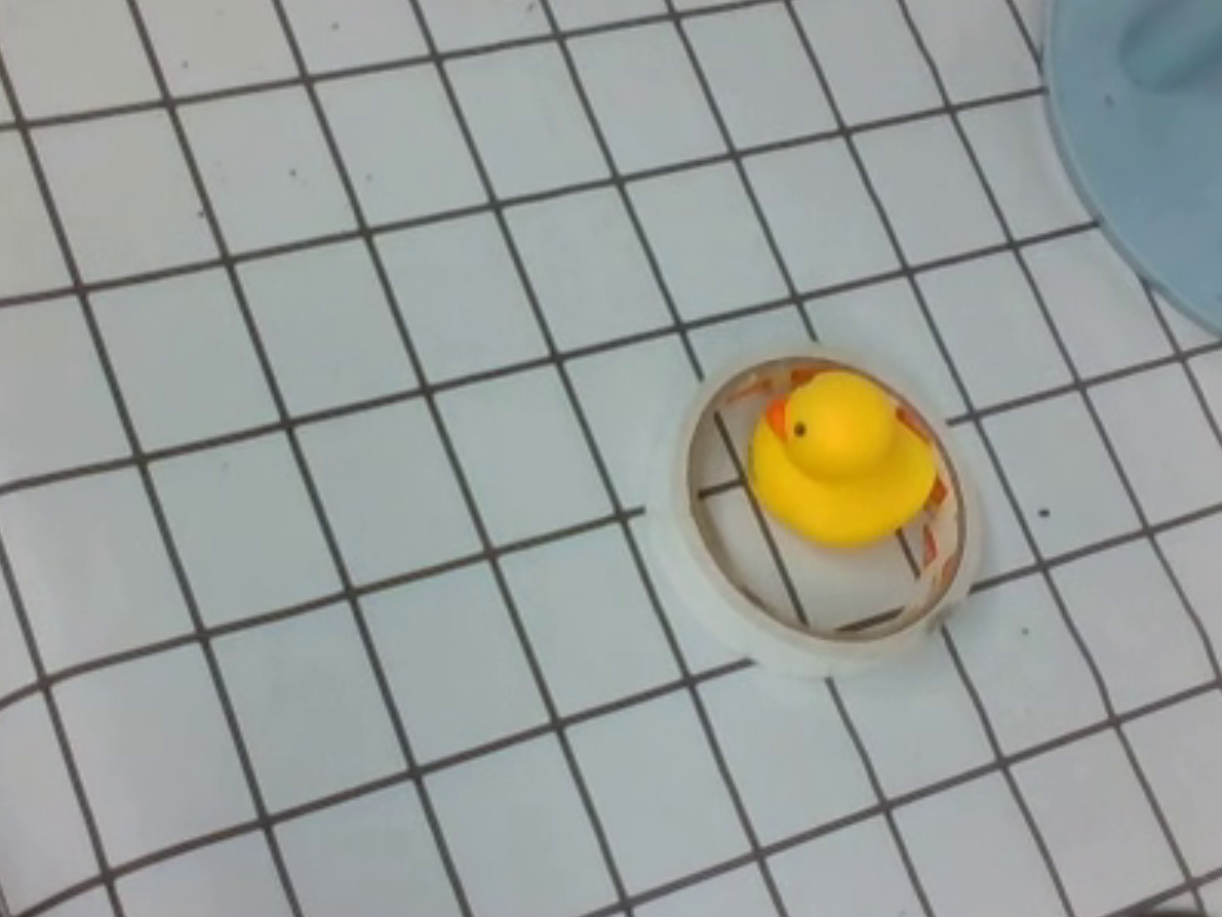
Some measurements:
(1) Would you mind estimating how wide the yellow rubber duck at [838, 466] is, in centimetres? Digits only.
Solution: 4.7
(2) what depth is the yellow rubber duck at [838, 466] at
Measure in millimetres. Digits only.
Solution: 478
